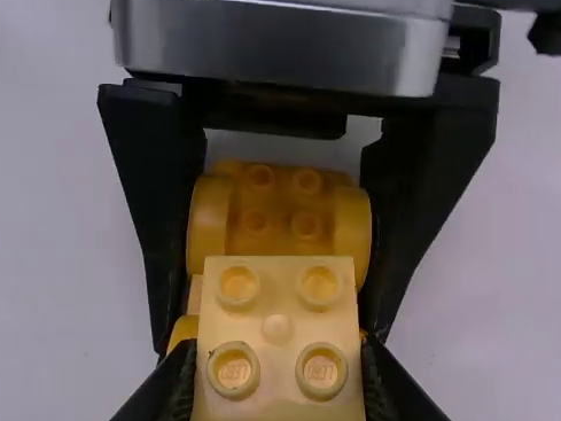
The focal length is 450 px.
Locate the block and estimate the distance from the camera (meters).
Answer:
(277, 359), 0.087 meters

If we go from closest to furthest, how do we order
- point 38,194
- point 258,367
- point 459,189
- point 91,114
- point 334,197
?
point 258,367
point 459,189
point 334,197
point 38,194
point 91,114

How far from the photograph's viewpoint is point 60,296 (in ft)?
0.51

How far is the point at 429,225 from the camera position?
12.2cm

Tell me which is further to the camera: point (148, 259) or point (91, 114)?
point (91, 114)

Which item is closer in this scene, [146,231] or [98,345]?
[146,231]

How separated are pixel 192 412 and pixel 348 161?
129 mm

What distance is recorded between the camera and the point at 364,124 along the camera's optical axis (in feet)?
0.66

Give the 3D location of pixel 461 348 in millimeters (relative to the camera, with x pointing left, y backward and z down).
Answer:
(-62, -156, 47)

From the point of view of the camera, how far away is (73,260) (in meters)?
0.16

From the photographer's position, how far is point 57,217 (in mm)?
168

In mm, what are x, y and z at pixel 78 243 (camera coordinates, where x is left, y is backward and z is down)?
(74, -164, 12)

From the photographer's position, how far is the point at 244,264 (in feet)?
0.31

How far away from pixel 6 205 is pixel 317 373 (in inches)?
5.59

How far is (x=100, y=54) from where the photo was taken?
0.21 metres

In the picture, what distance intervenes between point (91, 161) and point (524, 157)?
0.19m

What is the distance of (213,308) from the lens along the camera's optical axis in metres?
0.09

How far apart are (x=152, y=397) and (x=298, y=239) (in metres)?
0.07
